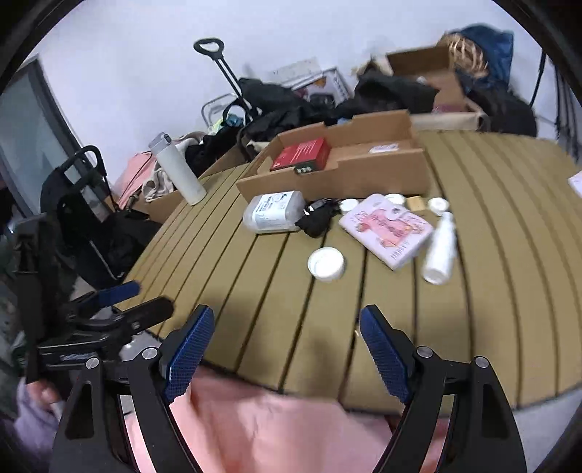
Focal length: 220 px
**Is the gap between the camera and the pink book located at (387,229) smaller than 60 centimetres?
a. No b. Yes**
b.

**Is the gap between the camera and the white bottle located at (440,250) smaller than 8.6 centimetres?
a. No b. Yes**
a.

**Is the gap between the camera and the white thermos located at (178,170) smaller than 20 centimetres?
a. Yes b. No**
b.

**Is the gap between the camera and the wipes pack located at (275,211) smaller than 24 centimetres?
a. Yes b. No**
b.

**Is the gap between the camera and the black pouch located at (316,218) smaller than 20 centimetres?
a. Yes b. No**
b.

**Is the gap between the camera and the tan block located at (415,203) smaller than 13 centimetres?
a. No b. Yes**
a.

